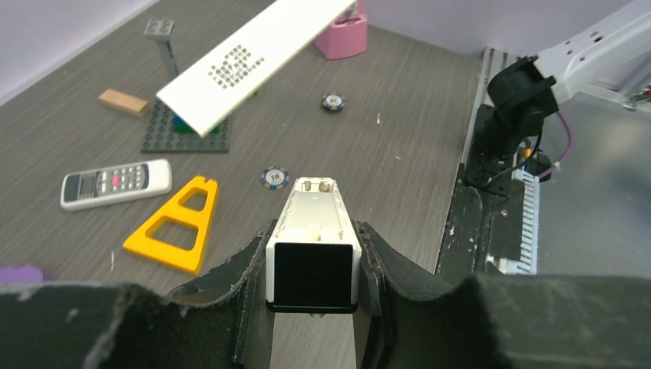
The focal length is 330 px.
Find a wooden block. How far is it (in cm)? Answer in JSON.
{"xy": [114, 99], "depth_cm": 53.2}
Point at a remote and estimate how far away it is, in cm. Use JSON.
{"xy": [111, 184], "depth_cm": 44.1}
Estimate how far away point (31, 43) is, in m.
0.559
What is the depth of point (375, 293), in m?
0.086
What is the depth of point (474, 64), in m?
0.706
